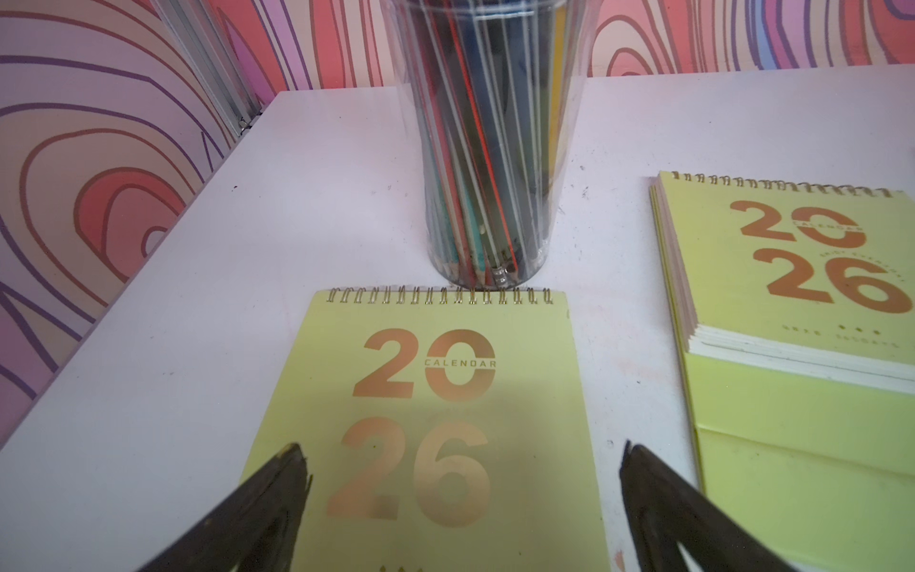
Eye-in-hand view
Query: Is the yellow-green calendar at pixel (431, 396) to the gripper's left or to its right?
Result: Left.
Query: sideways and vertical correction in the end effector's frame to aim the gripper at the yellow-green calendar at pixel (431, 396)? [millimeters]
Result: 12 millimeters to the left, 24 millimeters down.
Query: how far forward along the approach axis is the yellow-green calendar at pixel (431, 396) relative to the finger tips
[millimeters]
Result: 48 millimeters.
